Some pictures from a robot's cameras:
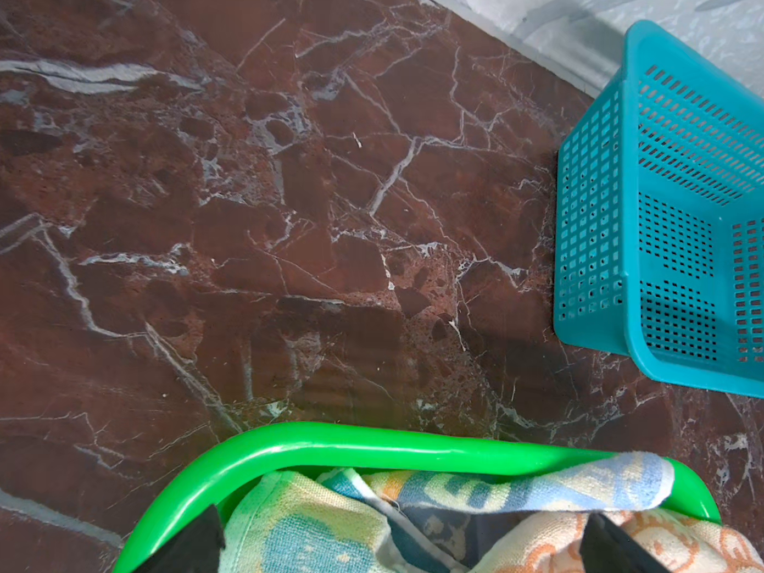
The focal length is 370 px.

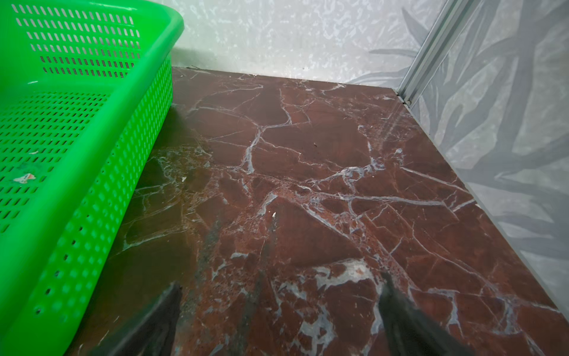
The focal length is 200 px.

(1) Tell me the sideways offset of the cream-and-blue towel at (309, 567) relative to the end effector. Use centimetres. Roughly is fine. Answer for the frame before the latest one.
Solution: Left 5 cm.
